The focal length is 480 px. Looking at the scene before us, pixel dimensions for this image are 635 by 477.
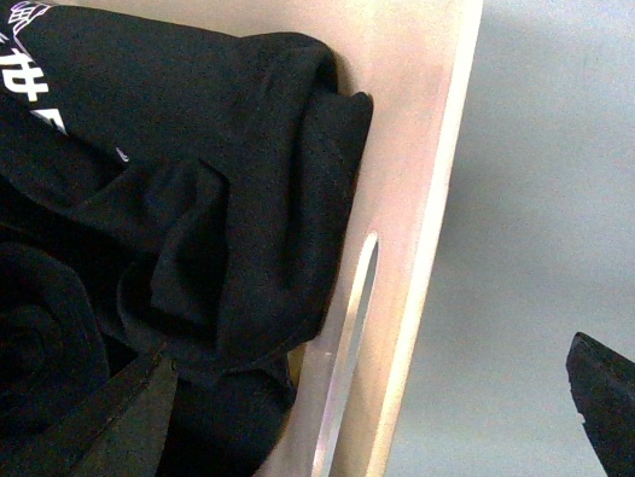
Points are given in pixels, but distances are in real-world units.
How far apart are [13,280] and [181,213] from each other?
81mm

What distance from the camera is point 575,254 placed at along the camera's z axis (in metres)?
0.314

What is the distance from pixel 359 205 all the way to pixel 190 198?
11.8cm

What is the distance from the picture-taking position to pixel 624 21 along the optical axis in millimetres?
307

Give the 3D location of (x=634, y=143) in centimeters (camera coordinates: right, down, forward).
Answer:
(20.7, -6.2, 31.1)

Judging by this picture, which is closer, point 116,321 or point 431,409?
point 116,321

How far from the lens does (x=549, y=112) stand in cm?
30.9

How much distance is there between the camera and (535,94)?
0.308m

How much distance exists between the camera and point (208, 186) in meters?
0.239

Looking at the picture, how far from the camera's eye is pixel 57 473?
6.5cm

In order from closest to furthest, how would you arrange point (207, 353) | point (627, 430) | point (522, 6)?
point (627, 430) < point (207, 353) < point (522, 6)

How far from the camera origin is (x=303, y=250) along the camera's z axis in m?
0.164

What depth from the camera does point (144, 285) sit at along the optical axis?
227mm

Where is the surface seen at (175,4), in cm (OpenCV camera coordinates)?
(-6.4, -10.6, 21.7)

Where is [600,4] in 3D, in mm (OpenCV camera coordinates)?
(181, -150, 306)

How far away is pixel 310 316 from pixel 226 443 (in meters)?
0.128

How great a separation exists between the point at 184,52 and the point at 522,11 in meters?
0.221

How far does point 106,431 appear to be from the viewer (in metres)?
0.074

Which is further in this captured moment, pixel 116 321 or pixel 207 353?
pixel 116 321

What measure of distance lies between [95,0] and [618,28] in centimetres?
31.0

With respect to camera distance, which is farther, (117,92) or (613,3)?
(613,3)

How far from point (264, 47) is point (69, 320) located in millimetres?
160

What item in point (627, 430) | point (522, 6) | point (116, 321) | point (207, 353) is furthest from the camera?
point (522, 6)
